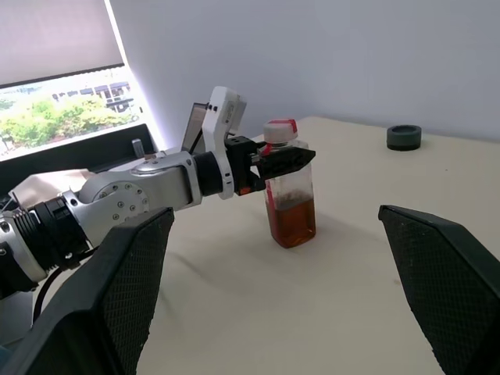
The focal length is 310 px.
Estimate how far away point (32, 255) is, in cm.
26.0
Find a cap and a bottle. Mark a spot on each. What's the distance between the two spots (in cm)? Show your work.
Cap: at (278, 130), depth ≈ 35.0 cm
Bottle: at (289, 193), depth ≈ 36.7 cm
Gap in the image plane ≈ 7.3 cm
Depth gap = 36.7 − 35.0 = 1.7 cm
Total distance = √(gap in the image plane² + depth gap²) = √(7.3² + 1.7²) = 7.5 cm
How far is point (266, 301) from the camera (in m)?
0.325
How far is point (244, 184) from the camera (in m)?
0.350
